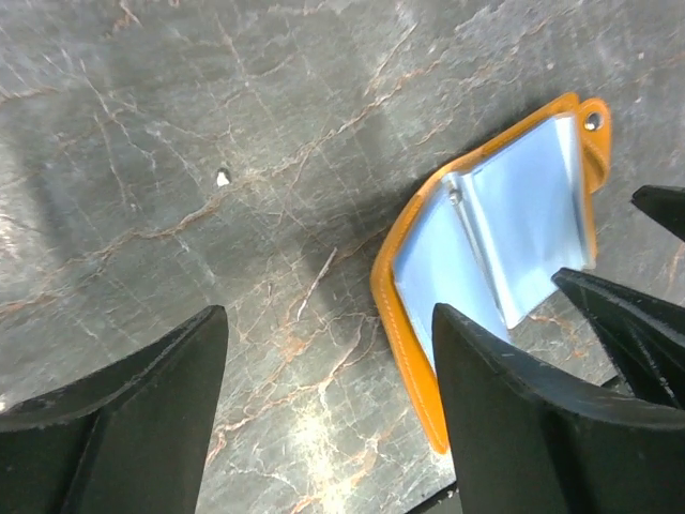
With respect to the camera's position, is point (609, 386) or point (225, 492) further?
point (609, 386)

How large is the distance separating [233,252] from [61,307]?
0.06 meters

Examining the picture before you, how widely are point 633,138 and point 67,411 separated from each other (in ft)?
1.01

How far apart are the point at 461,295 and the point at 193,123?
12.8cm

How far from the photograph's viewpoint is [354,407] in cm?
22.5

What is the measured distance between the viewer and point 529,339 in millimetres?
277

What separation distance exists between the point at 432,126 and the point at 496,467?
148 mm

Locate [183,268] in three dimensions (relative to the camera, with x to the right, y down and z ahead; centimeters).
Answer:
(-5.8, 0.4, 16.7)

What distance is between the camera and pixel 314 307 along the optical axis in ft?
0.65

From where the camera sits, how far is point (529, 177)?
0.21 meters

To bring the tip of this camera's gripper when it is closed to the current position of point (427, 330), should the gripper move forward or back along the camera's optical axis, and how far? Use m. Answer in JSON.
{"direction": "forward", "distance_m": 0.034}

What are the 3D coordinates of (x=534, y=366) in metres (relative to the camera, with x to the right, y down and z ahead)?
(0.039, 0.022, 0.094)

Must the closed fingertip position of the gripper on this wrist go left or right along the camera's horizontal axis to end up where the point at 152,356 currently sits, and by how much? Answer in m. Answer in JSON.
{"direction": "left", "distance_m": 0.037}

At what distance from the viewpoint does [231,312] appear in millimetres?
181

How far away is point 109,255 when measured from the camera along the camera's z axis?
15.4cm

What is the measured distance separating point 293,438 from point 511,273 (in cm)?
13.3

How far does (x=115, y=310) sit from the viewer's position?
0.16 meters

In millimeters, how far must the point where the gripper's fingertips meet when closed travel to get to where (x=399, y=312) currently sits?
39

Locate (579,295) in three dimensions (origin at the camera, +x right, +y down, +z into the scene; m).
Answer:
(0.115, 0.019, 0.226)

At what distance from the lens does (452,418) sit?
0.413 feet

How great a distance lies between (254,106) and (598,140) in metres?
0.18

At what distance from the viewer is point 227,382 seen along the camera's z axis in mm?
188

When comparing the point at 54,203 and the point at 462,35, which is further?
the point at 462,35

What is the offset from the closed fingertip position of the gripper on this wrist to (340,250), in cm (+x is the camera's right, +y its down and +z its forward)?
(0.4, -2.2, 4.8)

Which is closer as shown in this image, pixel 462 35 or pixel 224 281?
pixel 224 281

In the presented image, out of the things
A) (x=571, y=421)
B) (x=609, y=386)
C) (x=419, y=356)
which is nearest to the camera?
(x=571, y=421)

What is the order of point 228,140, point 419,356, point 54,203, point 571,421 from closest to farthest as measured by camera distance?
point 571,421
point 54,203
point 228,140
point 419,356
